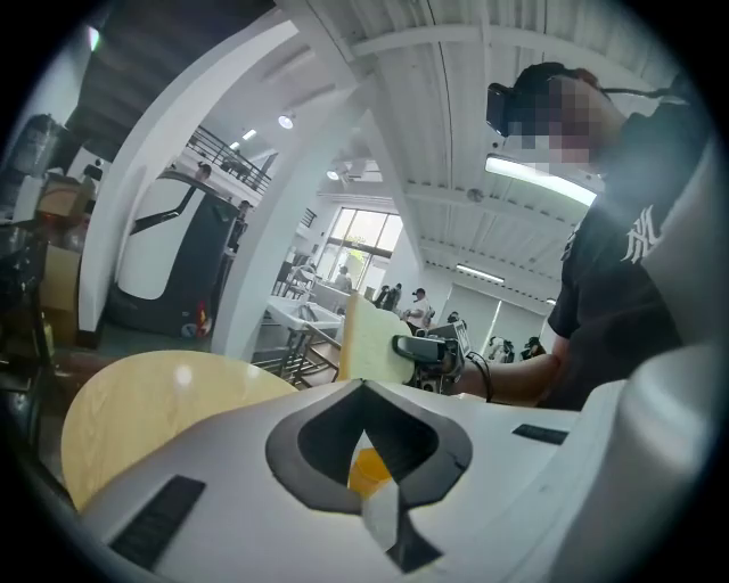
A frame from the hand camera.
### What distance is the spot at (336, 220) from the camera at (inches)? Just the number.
206.4

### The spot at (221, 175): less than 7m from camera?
Yes

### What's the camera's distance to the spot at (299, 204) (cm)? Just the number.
91.0

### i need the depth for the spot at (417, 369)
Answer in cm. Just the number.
26.7

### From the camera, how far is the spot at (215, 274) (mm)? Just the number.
973

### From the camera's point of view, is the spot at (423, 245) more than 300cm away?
Yes

